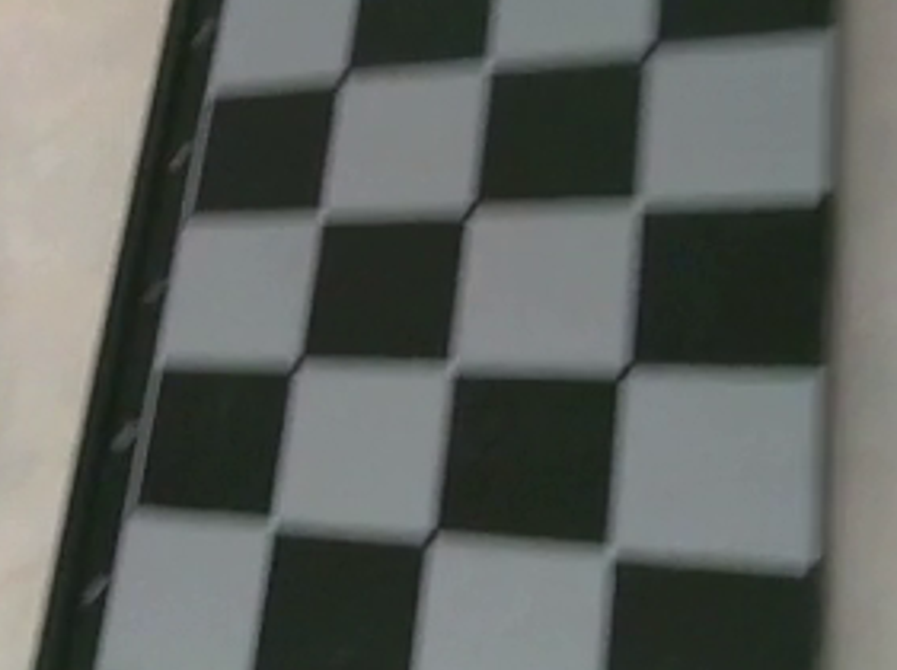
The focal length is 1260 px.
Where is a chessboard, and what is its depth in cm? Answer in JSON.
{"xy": [448, 502], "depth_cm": 28.0}
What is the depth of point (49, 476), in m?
0.380
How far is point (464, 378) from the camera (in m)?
0.289
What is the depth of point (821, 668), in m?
0.239
